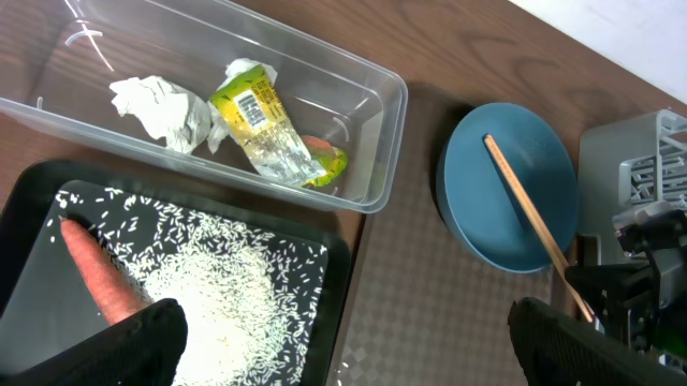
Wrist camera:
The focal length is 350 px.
**Question:** Lateral shift needed to align the end effector with the black tray located at (48, 175) (inches)? Use a full sentence.
**Answer:** Centering the tool tip on the black tray located at (48, 175) calls for a sideways translation of 9.9 in to the left.

**Question:** Determine if the carrot located at (120, 303) is positioned left of the end effector. (yes/no)
**Answer:** Yes

**Question:** How far ahead of the fingertips, along the approach axis, is the carrot located at (120, 303) (inches)? Use a full sentence.
**Answer:** Measured along the approach axis, the fingertips are short of the carrot located at (120, 303) by 5.6 in.

**Question:** What is the depth value of the black tray located at (48, 175) (inches)? Use a full sentence.
**Answer:** The distance from the camera to the black tray located at (48, 175) comes out to 11.5 in.

